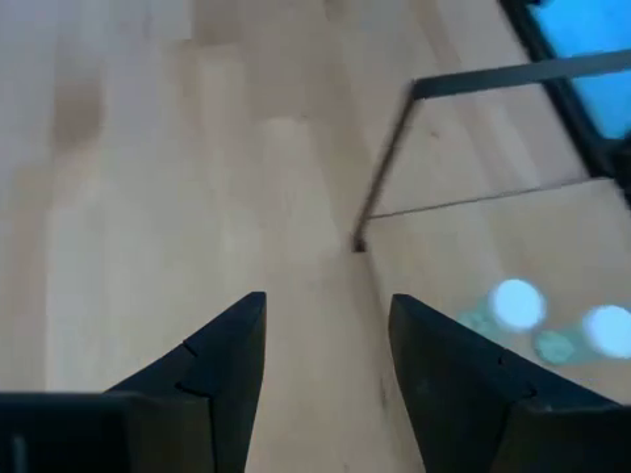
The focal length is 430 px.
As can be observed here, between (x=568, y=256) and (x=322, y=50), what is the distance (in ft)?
0.959

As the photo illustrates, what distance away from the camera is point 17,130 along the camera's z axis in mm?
373

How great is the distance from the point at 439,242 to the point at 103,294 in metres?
0.258

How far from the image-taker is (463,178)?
0.383m

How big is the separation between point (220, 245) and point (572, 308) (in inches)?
10.24

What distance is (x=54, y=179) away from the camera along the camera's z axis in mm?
357

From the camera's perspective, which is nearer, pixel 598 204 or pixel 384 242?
pixel 384 242

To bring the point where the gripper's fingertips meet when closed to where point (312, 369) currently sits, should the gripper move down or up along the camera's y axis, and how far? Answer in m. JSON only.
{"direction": "down", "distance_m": 0.078}

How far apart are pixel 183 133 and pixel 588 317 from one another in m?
0.335

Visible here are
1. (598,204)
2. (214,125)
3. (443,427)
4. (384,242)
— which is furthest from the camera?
(214,125)

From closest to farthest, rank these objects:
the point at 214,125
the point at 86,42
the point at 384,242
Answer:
the point at 384,242 → the point at 214,125 → the point at 86,42

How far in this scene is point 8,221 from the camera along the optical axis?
33.9 centimetres

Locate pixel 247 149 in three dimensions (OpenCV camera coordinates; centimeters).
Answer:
(-6.2, -7.9, 38.1)

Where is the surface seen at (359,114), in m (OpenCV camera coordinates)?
(0.041, -0.114, 0.404)

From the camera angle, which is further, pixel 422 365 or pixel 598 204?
pixel 598 204

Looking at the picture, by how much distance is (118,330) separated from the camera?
31.2cm

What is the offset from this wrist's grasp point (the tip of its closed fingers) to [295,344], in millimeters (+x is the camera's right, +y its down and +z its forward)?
(-20, 61, 208)

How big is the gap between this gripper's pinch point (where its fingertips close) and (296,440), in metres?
0.220

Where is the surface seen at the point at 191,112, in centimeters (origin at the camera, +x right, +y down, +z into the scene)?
(-11.7, -11.6, 39.3)

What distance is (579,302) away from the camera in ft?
0.979

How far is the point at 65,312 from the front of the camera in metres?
0.314

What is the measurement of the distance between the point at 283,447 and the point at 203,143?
0.259 m

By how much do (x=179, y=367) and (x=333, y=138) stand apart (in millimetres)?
346

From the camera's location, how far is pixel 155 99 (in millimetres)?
396

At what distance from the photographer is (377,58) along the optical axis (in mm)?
432

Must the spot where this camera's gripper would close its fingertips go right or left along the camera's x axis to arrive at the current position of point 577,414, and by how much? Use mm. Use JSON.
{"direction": "right", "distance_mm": 25}

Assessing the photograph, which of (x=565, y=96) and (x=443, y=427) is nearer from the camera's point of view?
(x=443, y=427)
